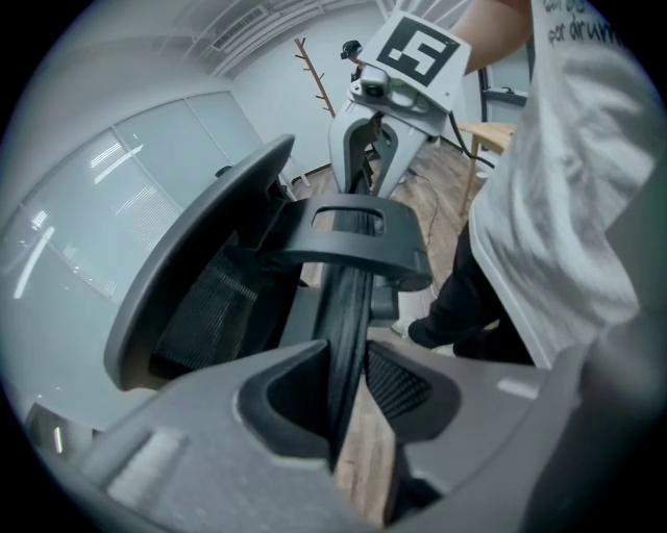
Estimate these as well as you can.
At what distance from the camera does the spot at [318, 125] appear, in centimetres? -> 265 cm
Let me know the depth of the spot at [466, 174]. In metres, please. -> 1.60 m
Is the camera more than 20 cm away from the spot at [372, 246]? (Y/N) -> N
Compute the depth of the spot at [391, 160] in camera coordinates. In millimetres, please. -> 143 mm
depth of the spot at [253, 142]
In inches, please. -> 100 in
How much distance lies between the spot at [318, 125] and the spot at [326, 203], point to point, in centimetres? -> 388 cm
